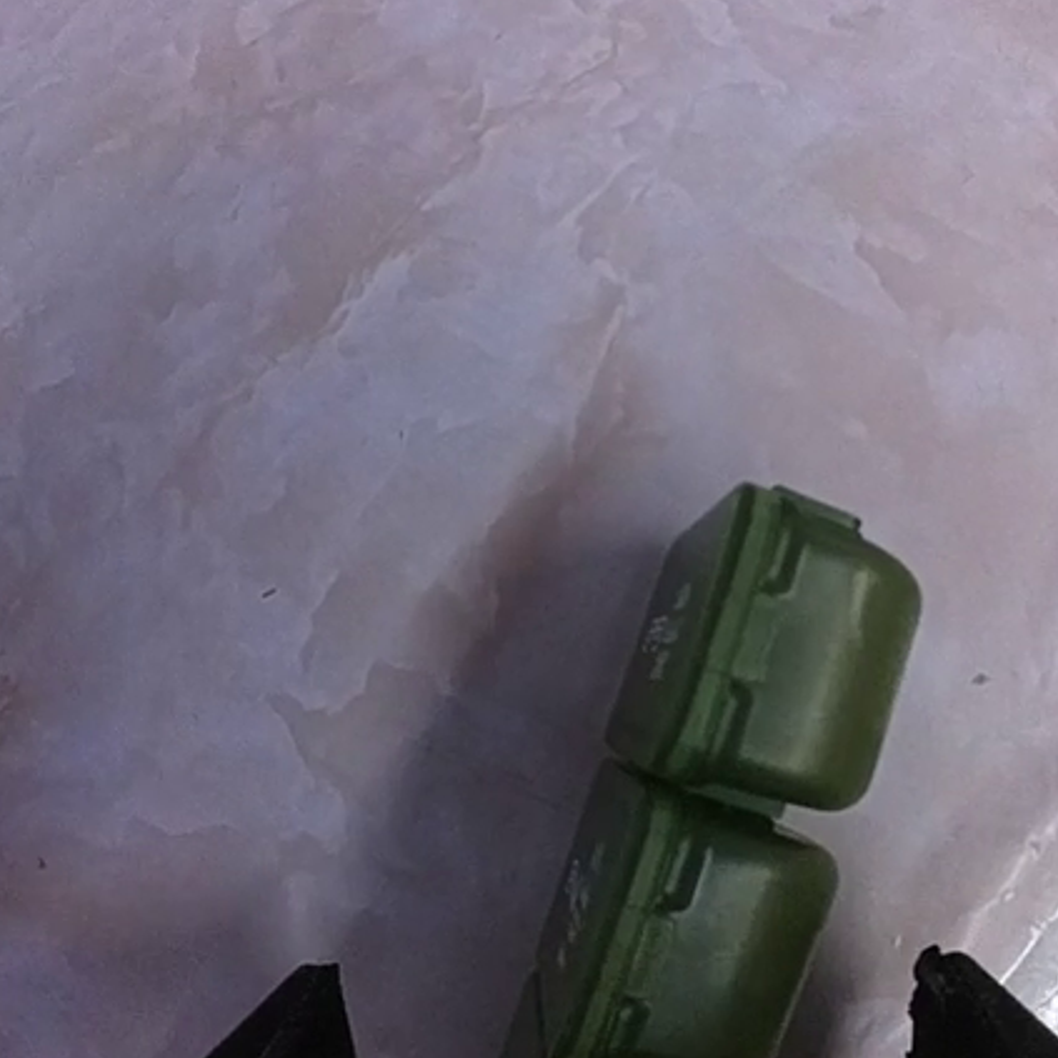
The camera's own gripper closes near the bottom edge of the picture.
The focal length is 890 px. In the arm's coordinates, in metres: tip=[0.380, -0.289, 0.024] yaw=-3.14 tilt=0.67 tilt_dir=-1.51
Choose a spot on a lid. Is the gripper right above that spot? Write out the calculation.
Lid: pixel (764, 669)
Where the gripper would land: (631, 1009)
Error right in the image ≈ 0.014 m
Error up in the image ≈ 0.038 m
Image right, in the arm's axes = (cos(yaw), sin(yaw)) = (cos(-3.14), sin(-3.14)) = (-1.000, -0.002)
Image up, in the arm's axes = (-sin(yaw), cos(yaw)) = (0.002, -1.000)
Move = error right × image right + error up × image up = 0.014 × (-1.000, -0.002) + 0.038 × (0.002, -1.000) = (-0.014, -0.038) m
New position = tip + move = (0.380, -0.289) + (-0.014, -0.038) = (0.366, -0.327) m
Distance to move = √((-0.014)² + (-0.038)²) = 0.040 m
Lined up (within 0.02 m)? 0.040 ≥ 0.02, so no
